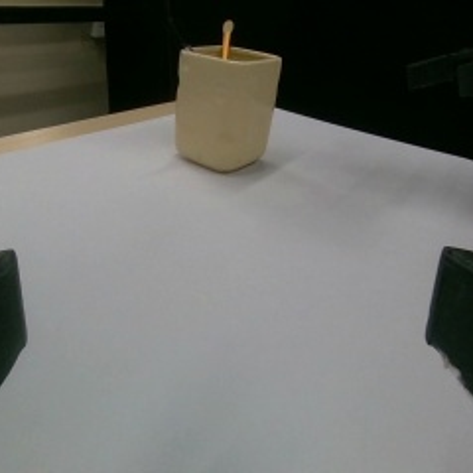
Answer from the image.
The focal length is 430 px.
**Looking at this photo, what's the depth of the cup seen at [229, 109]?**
401 millimetres

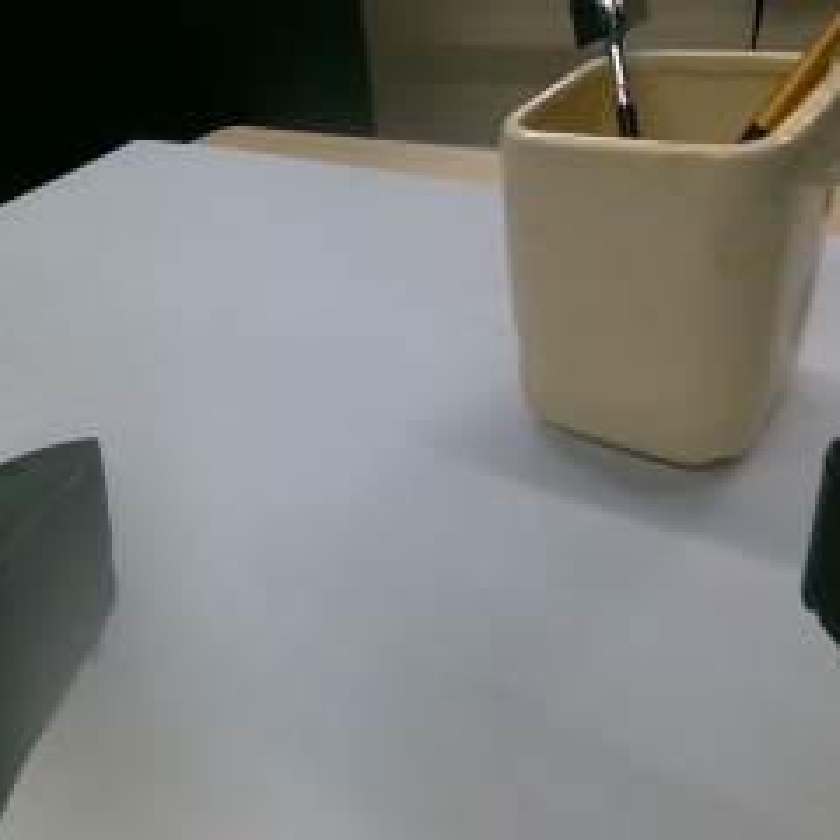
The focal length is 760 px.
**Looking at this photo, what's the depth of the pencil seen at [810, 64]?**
215 millimetres

